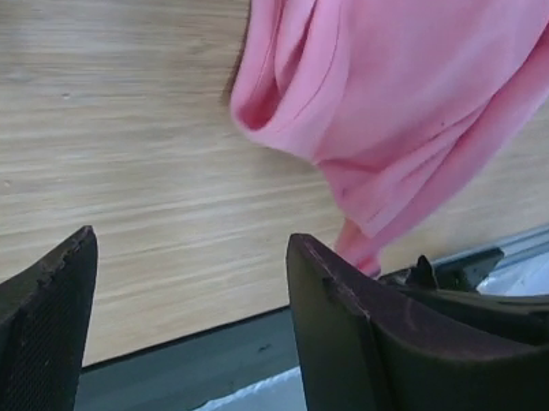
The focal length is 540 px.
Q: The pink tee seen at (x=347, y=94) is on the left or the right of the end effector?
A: Right.
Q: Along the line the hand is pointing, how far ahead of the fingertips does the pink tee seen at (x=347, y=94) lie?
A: 105 mm.
